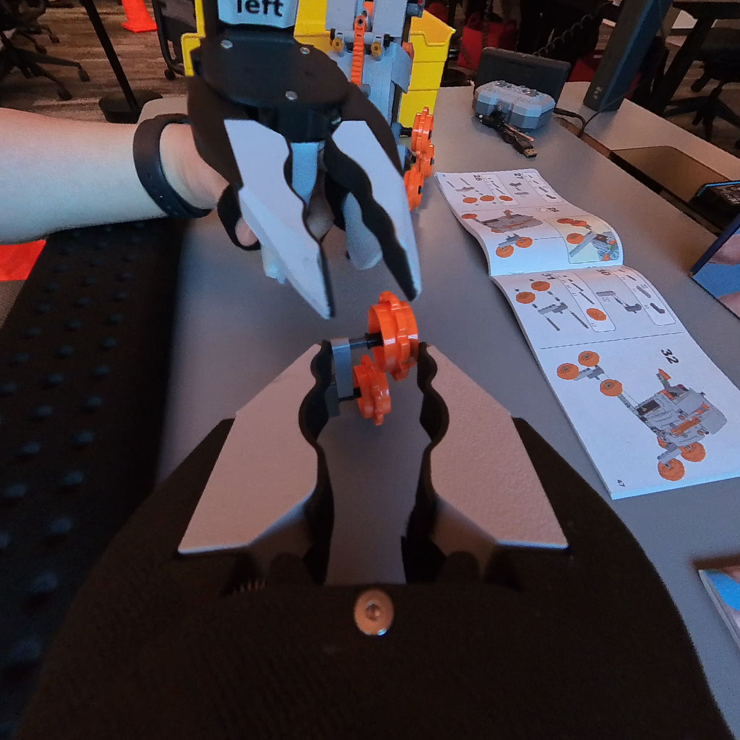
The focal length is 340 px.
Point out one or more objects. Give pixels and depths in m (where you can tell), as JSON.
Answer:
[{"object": "small wheel assembly", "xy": [371, 364]}, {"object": "partly built model", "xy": [368, 35], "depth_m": 0.270}, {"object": "open instruction booklet", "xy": [611, 364], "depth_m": 0.230}, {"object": "grey beam", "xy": [340, 372], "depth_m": 0.156}]

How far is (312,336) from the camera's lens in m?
0.244

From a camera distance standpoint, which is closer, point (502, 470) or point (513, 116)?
point (502, 470)

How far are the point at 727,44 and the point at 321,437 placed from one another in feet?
10.434

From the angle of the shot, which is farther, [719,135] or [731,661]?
[719,135]

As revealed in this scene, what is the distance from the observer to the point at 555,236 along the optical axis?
0.295m

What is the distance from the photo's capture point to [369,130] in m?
0.181

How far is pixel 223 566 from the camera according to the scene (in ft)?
0.197

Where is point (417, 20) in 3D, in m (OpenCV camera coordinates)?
(0.063, -0.449, 0.445)

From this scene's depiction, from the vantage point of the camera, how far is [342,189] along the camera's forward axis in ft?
0.633

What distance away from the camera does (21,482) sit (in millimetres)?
161

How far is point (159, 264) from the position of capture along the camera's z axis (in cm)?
26.2

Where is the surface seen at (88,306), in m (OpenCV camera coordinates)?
(-0.184, -0.041, 0.229)

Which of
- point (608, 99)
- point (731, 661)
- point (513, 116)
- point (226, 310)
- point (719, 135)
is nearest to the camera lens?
point (731, 661)

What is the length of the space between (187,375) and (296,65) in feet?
0.607

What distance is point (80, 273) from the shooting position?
24.9 centimetres

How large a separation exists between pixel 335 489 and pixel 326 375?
0.079 meters

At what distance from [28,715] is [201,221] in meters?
0.334
